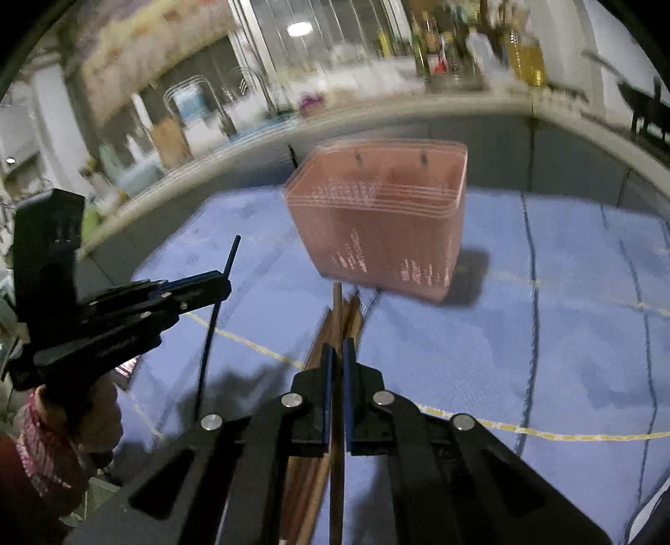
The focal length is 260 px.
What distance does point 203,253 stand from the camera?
0.415 metres

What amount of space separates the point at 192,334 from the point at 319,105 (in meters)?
0.829

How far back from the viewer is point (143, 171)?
0.909 m

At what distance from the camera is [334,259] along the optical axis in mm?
272

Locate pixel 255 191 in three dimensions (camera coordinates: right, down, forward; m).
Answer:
(-0.192, -0.220, 0.550)

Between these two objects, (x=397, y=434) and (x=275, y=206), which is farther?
(x=275, y=206)

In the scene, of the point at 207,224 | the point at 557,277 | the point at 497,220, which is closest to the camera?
the point at 557,277

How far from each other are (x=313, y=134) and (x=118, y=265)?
1019 mm

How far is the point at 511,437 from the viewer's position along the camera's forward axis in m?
0.133

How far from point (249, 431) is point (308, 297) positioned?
22.4 cm

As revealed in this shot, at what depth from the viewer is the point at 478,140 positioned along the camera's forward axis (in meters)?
0.573

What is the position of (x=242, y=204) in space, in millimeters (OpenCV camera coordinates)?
(-210, -179, 517)

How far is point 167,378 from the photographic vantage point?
25.5 centimetres

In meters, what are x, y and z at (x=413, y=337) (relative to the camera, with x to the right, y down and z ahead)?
(0.067, 0.045, 0.219)

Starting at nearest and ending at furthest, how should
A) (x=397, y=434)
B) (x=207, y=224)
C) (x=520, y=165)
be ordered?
1. (x=397, y=434)
2. (x=207, y=224)
3. (x=520, y=165)

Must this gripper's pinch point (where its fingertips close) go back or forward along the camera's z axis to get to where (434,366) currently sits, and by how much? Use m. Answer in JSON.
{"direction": "forward", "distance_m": 0.067}

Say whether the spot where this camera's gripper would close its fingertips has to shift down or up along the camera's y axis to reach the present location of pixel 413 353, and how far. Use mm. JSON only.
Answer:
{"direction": "down", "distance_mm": 21}

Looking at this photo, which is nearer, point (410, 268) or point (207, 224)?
point (410, 268)

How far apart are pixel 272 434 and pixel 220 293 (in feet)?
0.414

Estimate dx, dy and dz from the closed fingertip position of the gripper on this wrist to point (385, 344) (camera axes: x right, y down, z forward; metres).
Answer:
(0.041, 0.015, 0.093)

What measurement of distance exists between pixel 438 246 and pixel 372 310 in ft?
0.303

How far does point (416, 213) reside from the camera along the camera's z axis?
0.177 meters

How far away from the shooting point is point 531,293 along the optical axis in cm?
20.7

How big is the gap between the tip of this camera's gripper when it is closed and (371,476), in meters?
0.108

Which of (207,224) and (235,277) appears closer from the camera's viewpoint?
(235,277)

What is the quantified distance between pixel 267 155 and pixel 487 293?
640mm

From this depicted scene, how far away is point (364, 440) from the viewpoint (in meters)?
0.067
